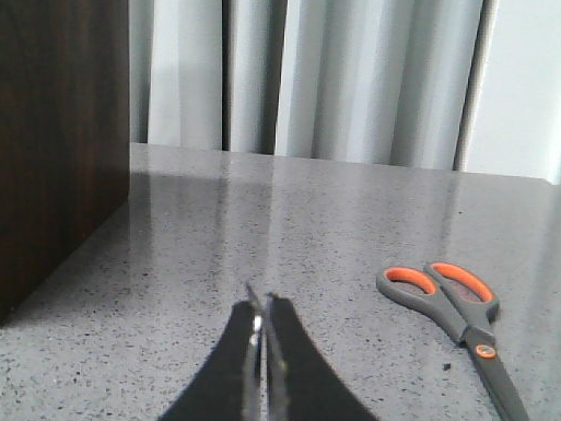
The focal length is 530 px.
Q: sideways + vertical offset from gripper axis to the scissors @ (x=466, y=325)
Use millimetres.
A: Move the gripper 127 mm to the right and 121 mm down.
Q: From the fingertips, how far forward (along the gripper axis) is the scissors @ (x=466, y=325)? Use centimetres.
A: It's 18.0 cm.
